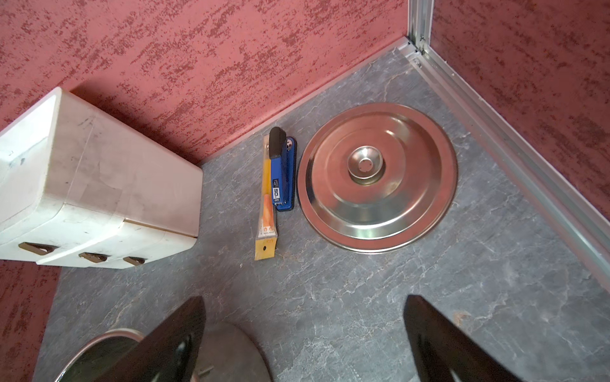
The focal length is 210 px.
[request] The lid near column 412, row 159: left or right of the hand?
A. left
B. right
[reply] B
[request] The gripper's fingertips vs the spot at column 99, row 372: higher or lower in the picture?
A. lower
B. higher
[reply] B
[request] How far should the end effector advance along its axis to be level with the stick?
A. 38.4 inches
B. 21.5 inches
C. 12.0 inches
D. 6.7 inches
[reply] C
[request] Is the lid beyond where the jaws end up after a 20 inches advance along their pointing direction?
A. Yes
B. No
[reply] B
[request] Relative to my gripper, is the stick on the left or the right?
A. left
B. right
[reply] A
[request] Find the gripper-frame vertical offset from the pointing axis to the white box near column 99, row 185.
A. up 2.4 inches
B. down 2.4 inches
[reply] B
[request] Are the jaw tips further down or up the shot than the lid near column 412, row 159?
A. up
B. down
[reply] B
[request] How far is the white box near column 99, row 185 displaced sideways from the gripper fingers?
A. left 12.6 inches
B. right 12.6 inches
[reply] A
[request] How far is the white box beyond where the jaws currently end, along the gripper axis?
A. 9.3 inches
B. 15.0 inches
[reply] A
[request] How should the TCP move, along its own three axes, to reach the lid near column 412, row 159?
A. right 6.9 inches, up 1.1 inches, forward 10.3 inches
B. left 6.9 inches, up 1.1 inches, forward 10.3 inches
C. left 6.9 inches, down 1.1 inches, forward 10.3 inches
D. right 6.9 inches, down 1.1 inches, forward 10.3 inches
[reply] D
